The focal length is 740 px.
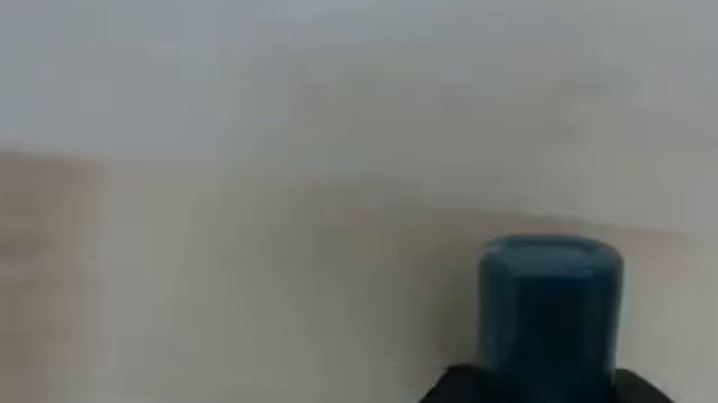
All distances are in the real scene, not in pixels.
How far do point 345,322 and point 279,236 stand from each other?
1.6 cm

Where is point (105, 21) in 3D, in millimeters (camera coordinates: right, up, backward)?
(-32, 23, -103)

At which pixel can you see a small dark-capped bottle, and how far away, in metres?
[544, 379], 0.090 metres

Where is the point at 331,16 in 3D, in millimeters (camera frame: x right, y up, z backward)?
(-3, 25, -104)

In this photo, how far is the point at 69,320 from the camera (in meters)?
0.11

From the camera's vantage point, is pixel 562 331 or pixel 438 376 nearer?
pixel 562 331

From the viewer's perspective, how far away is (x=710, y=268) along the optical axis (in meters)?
0.11

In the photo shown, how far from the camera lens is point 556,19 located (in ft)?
0.34

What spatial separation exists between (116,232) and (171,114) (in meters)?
0.02

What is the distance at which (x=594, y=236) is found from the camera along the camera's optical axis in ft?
0.35

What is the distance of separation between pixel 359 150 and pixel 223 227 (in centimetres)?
2.2

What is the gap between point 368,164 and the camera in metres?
0.11

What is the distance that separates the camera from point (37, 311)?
0.352 feet

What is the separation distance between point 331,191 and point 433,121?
1.7cm

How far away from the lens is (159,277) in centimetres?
10.7

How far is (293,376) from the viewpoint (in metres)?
0.11
